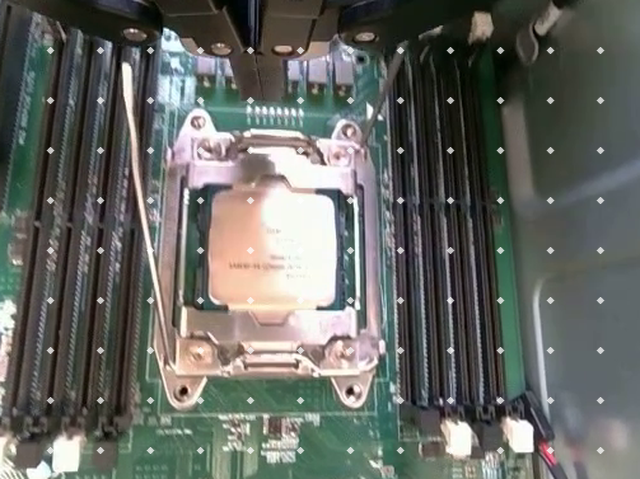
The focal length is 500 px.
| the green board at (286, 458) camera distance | 16 cm |
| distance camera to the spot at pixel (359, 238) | 18 cm |
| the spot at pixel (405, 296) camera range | 18 cm |
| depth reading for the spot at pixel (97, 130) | 17 cm |
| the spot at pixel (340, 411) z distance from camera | 17 cm |
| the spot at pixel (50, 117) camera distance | 17 cm |
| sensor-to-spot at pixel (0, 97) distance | 17 cm |
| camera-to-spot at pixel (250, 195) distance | 17 cm |
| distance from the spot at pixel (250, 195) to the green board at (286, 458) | 9 cm |
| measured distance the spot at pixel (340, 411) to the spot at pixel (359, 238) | 6 cm |
